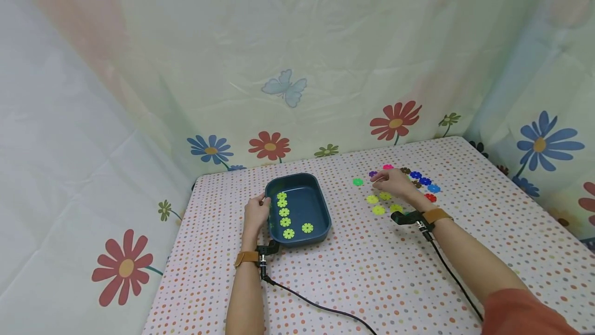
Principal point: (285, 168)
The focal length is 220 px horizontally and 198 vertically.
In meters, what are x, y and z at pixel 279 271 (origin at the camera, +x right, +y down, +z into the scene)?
(-0.016, 0.292, 0.563)

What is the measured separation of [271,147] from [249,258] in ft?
1.414

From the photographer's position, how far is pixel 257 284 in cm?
48.0

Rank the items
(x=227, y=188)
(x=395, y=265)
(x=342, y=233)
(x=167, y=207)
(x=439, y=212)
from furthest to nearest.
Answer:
(x=227, y=188)
(x=167, y=207)
(x=342, y=233)
(x=395, y=265)
(x=439, y=212)

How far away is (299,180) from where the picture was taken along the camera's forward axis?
0.768 meters

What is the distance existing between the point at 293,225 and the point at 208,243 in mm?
266

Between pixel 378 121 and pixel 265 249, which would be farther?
pixel 378 121

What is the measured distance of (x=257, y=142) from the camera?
0.776m

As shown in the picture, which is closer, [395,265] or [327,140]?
[395,265]

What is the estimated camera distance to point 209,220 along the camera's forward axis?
28.86 inches

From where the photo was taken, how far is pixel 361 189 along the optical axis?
0.695 metres

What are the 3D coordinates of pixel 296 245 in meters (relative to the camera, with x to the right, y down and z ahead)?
(0.028, 0.234, 0.603)

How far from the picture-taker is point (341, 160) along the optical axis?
0.813m

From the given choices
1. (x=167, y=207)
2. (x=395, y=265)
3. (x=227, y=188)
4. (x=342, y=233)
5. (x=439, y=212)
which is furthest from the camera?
(x=227, y=188)

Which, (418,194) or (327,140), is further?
(327,140)

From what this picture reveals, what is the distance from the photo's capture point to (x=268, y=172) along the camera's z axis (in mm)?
854

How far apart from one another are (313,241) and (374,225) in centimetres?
17.2

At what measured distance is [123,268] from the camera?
508mm

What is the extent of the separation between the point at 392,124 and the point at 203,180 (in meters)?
0.733

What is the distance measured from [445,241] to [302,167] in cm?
49.2

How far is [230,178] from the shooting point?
2.857 feet

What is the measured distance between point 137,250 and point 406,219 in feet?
2.168

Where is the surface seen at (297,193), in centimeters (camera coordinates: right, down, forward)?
(4.0, 9.2, 73.4)
